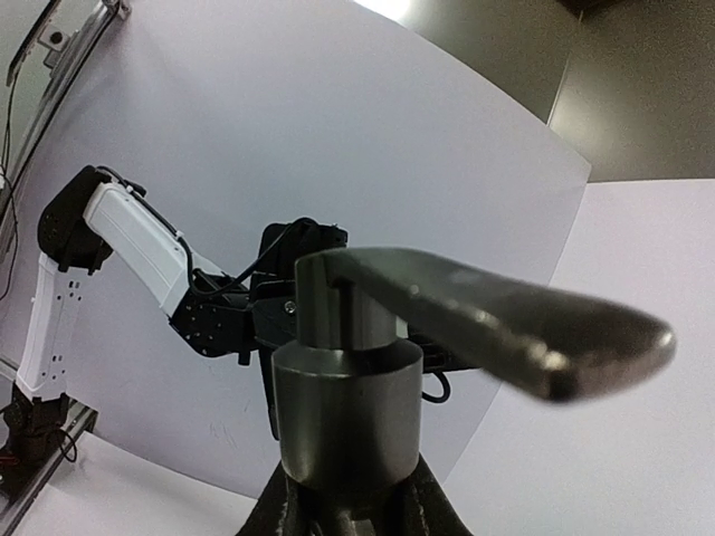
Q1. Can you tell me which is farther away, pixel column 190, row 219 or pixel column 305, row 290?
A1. pixel column 190, row 219

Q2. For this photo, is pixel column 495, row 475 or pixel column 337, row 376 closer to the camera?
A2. pixel column 337, row 376

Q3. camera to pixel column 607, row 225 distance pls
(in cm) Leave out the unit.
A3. 66.8

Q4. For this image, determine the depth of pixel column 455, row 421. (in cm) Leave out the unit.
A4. 76.6

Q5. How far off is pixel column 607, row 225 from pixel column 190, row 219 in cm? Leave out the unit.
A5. 79.8

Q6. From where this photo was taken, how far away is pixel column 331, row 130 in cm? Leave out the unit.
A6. 63.8

